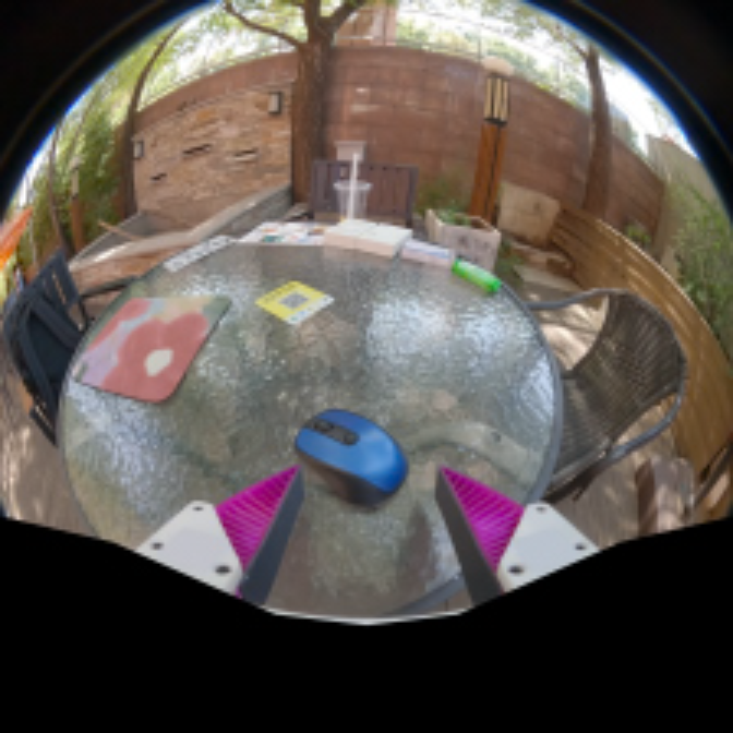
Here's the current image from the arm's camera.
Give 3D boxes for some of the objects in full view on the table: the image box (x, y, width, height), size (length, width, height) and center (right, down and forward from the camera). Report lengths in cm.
1. blue computer mouse: [295, 409, 114, 98], [8.6, 5.4, 3.2], [-1.2, 7.1, 21.3] cm

